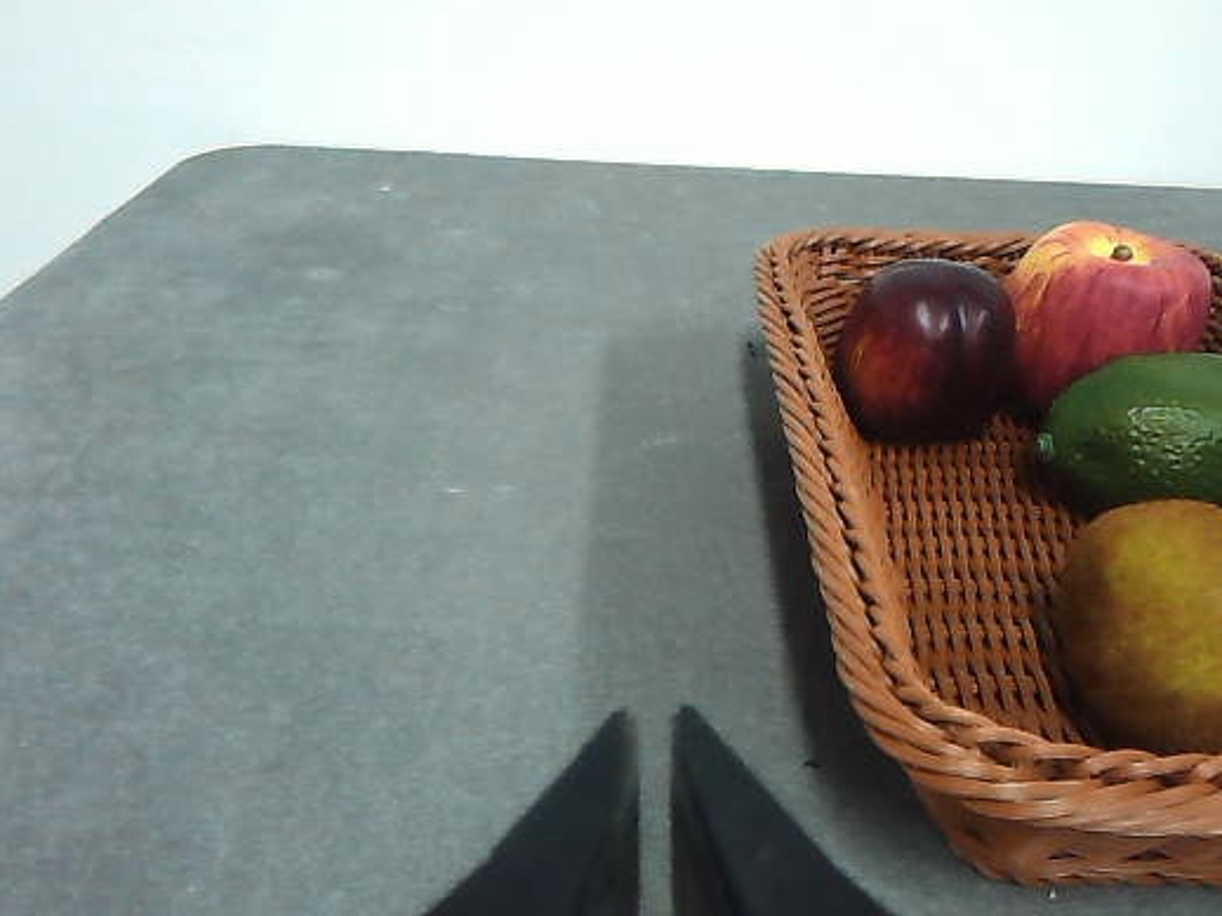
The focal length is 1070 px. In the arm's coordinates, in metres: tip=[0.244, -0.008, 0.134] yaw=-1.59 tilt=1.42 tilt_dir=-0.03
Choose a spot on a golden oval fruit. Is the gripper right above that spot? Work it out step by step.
Golden oval fruit: at (1192, 627)
Where the gripper would land: below the picture
Gap right in the picture ≈ 0.128 m
Gap up in the picture ≈ 0.111 m
Picture right, in the arm's axes = (cos(yaw), sin(yaw)) = (cos(-1.59), sin(-1.59)) = (-0.019, -1.000)
Picture up, in the arm's axes = (-sin(yaw), cos(yaw)) = (1.000, -0.019)
Move = gap right × picture right + gap up × picture up = 0.128 × (-0.019, -1.000) + 0.111 × (1.000, -0.019) = (0.109, -0.130) m
Goal = tip + move = (0.244, -0.008) + (0.109, -0.130) = (0.353, -0.138) m
Distance to move = √(0.109² + (-0.130)²) = 0.170 m
Lined up (within 0.02 m)? 0.170 ≥ 0.02, so no
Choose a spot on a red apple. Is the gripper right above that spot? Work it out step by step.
Red apple: at (1105, 302)
Where the gripper would land: below the picture
Gap right in the picture ≈ 0.154 m
Gap up in the picture ≈ 0.255 m
Picture right, in the arm's axes = (cos(yaw), sin(yaw)) = (cos(-1.59), sin(-1.59)) = (-0.019, -1.000)
Picture up, in the arm's axes = (-sin(yaw), cos(yaw)) = (1.000, -0.019)
Move = gap right × picture right + gap up × picture up = 0.154 × (-0.019, -1.000) + 0.255 × (1.000, -0.019) = (0.252, -0.159) m
Goal = tip + move = (0.244, -0.008) + (0.252, -0.159) = (0.496, -0.167) m
Distance to move = √(0.252² + (-0.159)²) = 0.298 m
Lined up (within 0.02 m)? 0.298 ≥ 0.02, so no
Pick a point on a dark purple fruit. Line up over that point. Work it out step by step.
Dark purple fruit: at (924, 347)
Where the gripper would land: below the picture
Gap right in the picture ≈ 0.092 m
Gap up in the picture ≈ 0.247 m
Picture right, in the arm's axes = (cos(yaw), sin(yaw)) = (cos(-1.59), sin(-1.59)) = (-0.019, -1.000)
Picture up, in the arm's axes = (-sin(yaw), cos(yaw)) = (1.000, -0.019)
Move = gap right × picture right + gap up × picture up = 0.092 × (-0.019, -1.000) + 0.247 × (1.000, -0.019) = (0.245, -0.097) m
Goal = tip + move = (0.244, -0.008) + (0.245, -0.097) = (0.489, -0.105) m
Distance to move = √(0.245² + (-0.097)²) = 0.264 m
Lined up already (within 0.02 m)? 0.264 ≥ 0.02, so no
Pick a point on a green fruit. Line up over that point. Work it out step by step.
Green fruit: at (1176, 427)
Where the gripper would land: below the picture
Gap right in the picture ≈ 0.159 m
Gap up in the picture ≈ 0.199 m
Picture right, in the arm's axes = (cos(yaw), sin(yaw)) = (cos(-1.59), sin(-1.59)) = (-0.019, -1.000)
Picture up, in the arm's axes = (-sin(yaw), cos(yaw)) = (1.000, -0.019)
Move = gap right × picture right + gap up × picture up = 0.159 × (-0.019, -1.000) + 0.199 × (1.000, -0.019) = (0.196, -0.163) m
Goal = tip + move = (0.244, -0.008) + (0.196, -0.163) = (0.440, -0.171) m
Distance to move = √(0.196² + (-0.163)²) = 0.255 m
Lined up already (within 0.02 m)? 0.255 ≥ 0.02, so no
